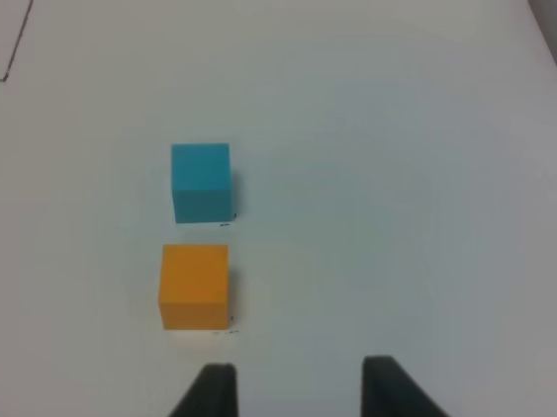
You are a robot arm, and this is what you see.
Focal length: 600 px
**If you slide a sheet of paper up over the printed photo from its bottom edge, which of the matte blue cube seen at column 200, row 167 or the orange cube seen at column 194, row 282 gets hidden first?**
the orange cube

**Left or right: which direction should I push the orange cube seen at column 194, row 282 to widen its gap from the photo's centre line?**
left

